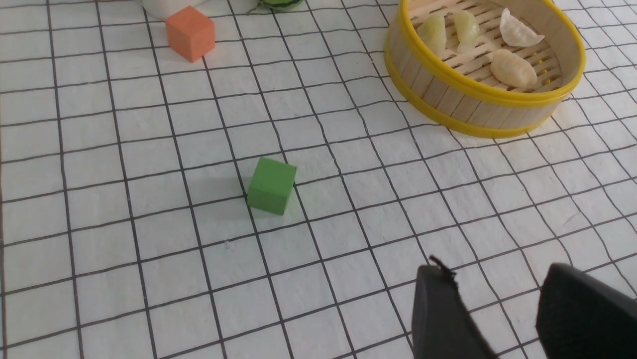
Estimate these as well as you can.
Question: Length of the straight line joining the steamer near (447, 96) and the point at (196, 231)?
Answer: Roughly 28.4 cm.

